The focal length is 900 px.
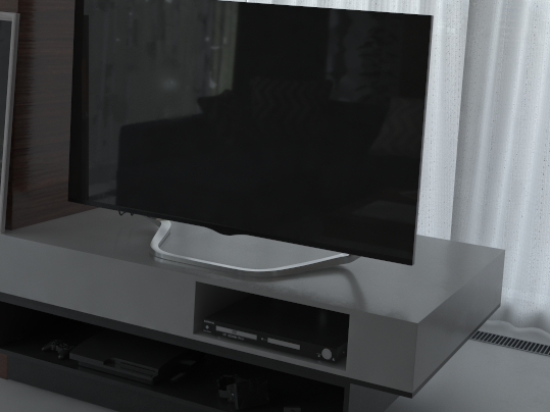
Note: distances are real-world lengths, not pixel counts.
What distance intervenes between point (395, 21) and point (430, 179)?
1.56m

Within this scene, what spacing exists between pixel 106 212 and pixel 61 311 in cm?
52

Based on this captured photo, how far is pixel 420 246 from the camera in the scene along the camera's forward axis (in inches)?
121

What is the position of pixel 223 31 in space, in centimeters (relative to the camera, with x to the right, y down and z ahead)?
(-16, -53, 271)

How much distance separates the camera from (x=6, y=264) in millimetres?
3002

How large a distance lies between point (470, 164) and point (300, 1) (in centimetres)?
108

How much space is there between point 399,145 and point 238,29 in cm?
61

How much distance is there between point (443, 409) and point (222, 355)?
2.74 feet

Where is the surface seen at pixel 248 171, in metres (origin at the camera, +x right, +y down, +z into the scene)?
(-0.08, -0.10, 2.75)

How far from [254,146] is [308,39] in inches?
14.6

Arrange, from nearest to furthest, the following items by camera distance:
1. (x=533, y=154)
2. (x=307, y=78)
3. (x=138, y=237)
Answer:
1. (x=307, y=78)
2. (x=138, y=237)
3. (x=533, y=154)

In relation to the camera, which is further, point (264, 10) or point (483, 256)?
point (483, 256)

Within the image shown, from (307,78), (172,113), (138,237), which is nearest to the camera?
(307,78)

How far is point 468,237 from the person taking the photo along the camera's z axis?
3.84 meters

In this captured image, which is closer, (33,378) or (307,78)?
(307,78)

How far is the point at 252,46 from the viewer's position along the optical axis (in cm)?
267

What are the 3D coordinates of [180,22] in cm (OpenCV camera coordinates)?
(-29, -57, 278)

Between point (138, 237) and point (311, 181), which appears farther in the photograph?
point (138, 237)

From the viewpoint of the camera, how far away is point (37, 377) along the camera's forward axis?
10.1 ft

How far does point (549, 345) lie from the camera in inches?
143

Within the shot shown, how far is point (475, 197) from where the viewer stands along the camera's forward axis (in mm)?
3799

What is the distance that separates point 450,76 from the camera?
3.77m

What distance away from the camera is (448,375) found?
3.30 meters
